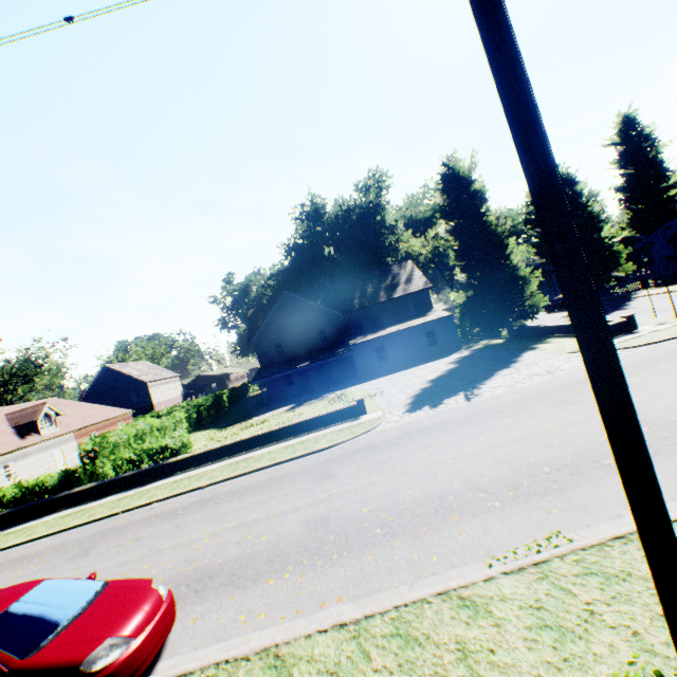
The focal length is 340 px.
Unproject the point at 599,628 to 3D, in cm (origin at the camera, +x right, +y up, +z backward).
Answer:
(289, -322, -375)

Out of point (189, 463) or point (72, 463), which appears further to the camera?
point (72, 463)

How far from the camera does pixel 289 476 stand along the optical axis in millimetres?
11945

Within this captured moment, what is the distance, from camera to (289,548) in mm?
7418

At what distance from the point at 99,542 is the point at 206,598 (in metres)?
7.32

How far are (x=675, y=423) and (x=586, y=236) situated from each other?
38404mm

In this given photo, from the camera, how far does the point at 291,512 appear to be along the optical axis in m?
9.10

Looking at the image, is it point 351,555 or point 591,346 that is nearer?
point 591,346

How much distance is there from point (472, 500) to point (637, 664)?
12.4 ft

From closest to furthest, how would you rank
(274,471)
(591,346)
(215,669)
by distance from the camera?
(591,346) < (215,669) < (274,471)

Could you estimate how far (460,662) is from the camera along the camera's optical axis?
3.85m

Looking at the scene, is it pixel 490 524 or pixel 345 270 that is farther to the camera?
pixel 345 270

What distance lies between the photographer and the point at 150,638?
510cm

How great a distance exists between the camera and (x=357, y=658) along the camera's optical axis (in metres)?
4.28

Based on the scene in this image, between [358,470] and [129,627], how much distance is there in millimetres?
6677

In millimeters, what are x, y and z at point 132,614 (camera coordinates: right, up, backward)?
(-3172, -4248, -5219)

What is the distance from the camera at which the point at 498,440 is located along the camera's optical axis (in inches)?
376

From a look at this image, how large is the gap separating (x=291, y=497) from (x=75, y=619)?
5.56 metres

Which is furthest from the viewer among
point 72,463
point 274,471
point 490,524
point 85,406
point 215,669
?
point 85,406

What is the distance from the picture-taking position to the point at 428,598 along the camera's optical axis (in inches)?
191

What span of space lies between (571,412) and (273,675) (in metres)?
9.78

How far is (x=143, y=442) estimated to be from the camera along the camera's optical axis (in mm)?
22859

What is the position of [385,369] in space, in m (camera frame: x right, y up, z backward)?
(4.50, -2.98, -32.34)
